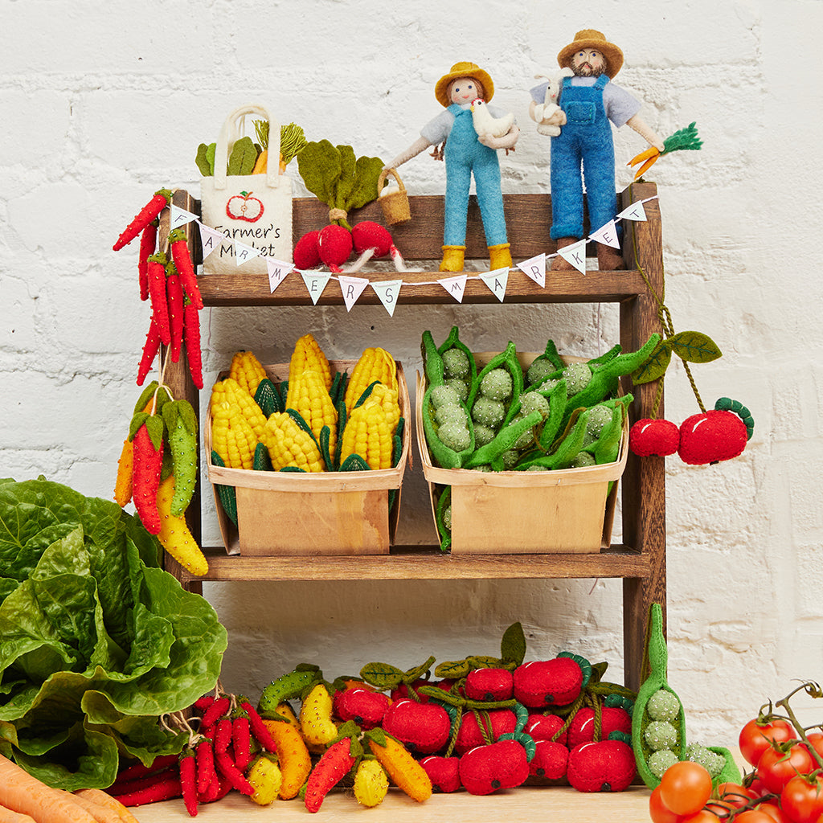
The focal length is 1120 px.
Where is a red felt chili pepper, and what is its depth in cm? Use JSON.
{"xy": [146, 479], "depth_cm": 63.9}
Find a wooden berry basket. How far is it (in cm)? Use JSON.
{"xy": [525, 499], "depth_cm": 65.4}
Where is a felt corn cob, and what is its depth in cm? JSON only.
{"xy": [313, 403], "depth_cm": 67.6}
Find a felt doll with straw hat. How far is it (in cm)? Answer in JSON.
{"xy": [587, 142], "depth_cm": 69.4}
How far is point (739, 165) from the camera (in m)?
0.77
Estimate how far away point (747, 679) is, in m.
0.77
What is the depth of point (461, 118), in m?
0.70
